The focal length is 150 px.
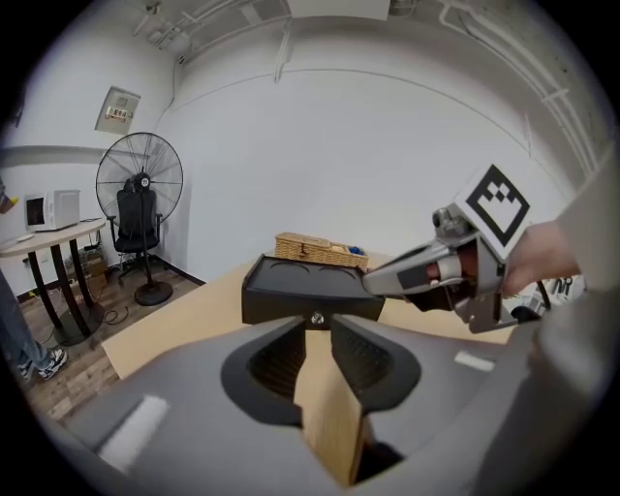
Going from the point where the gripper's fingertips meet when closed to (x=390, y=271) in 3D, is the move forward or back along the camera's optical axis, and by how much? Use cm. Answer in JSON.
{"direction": "forward", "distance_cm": 2.8}

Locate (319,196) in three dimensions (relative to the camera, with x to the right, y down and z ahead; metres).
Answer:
(0.047, -0.338, 0.931)

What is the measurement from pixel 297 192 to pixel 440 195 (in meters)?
0.978

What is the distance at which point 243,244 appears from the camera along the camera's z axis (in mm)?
1124

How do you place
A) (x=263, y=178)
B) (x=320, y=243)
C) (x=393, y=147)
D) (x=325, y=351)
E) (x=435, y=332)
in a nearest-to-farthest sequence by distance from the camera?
(x=325, y=351) < (x=435, y=332) < (x=320, y=243) < (x=393, y=147) < (x=263, y=178)

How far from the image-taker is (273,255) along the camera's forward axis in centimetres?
54.1

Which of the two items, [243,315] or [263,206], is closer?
[243,315]

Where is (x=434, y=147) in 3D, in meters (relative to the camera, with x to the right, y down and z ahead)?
(0.834, -0.681, 0.702)

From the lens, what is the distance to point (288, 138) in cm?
88.5

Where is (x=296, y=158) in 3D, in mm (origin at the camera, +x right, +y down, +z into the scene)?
(-104, -609, 905)

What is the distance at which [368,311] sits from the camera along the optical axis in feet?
0.771

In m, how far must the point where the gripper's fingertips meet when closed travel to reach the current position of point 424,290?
0.101

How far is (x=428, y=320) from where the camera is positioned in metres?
0.285

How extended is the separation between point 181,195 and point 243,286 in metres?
1.703

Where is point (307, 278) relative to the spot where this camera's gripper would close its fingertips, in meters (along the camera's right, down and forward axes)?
(-0.017, 0.006, 0.163)

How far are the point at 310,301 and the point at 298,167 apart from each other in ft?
3.101

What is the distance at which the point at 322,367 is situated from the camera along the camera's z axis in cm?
16.7

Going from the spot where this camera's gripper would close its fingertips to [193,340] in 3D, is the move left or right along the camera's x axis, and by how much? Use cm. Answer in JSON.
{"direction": "left", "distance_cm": 17.7}

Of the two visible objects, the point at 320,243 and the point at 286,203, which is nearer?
the point at 320,243

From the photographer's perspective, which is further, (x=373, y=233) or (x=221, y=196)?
(x=221, y=196)

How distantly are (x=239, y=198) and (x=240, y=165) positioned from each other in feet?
0.870

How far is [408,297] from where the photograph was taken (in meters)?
0.164

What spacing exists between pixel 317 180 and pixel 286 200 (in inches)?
9.86

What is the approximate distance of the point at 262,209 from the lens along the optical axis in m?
1.032

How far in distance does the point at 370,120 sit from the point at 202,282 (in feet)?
6.744

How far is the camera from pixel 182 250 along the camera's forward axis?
51.62 inches

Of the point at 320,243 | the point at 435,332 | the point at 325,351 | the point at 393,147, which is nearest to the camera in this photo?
the point at 325,351
